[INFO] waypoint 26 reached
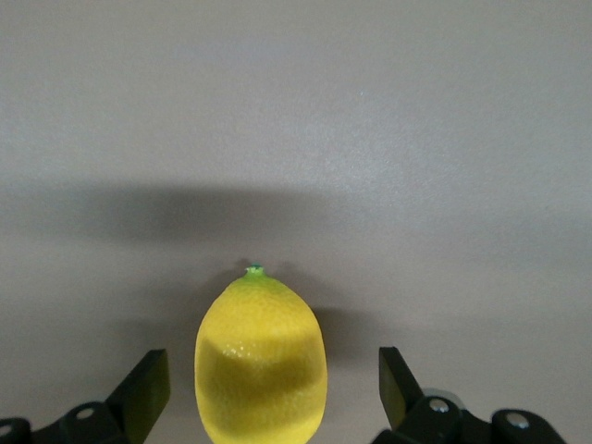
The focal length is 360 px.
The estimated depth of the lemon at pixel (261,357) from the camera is 14.7 cm.
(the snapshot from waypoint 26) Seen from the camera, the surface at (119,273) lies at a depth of 19.9 cm.
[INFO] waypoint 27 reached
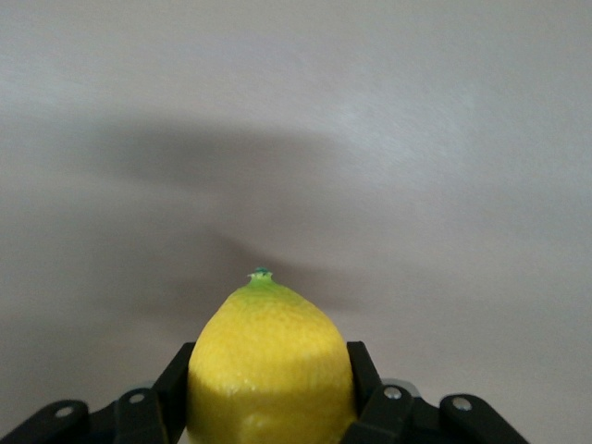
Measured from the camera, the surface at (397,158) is 20.0 cm away.
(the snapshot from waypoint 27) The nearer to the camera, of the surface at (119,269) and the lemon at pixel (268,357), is the lemon at pixel (268,357).
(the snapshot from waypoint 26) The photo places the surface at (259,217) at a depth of 19.9 cm.
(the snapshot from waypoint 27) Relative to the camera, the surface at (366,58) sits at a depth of 18.9 cm.
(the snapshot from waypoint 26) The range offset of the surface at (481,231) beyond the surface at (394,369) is 7.6 cm.
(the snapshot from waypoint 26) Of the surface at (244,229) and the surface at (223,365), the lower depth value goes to the surface at (223,365).
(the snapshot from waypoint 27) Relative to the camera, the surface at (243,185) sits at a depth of 20.4 cm.
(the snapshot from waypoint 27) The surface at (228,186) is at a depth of 20.4 cm.
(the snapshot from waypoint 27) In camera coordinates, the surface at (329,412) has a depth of 11.1 cm.
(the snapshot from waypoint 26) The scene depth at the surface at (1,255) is 19.6 cm.
